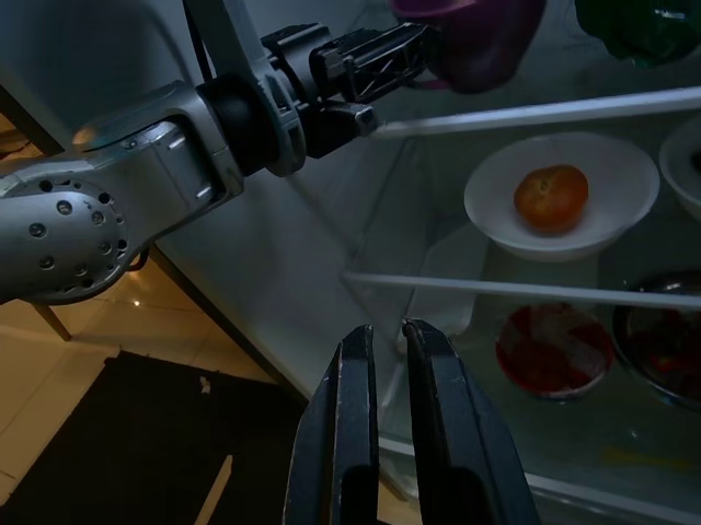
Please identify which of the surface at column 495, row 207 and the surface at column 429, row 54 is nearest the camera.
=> The surface at column 429, row 54
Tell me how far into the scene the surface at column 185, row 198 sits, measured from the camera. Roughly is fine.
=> 0.20 m
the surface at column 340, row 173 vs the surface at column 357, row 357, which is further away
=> The surface at column 340, row 173
